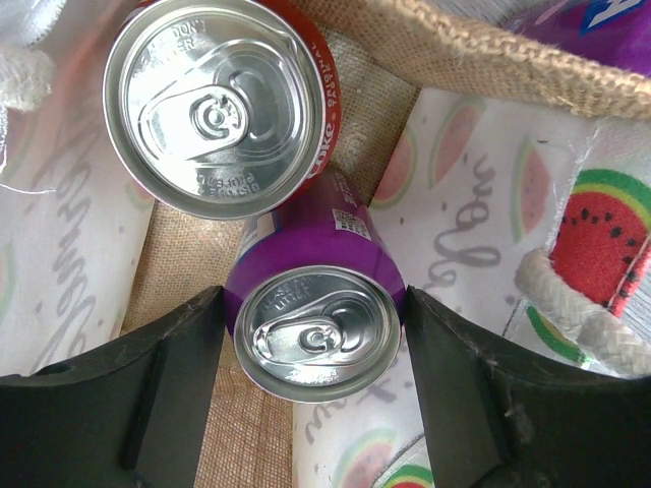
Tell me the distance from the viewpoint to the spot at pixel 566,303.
0.115 meters
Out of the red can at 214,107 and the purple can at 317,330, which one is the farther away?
The purple can
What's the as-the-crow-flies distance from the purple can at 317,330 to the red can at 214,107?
0.072 meters
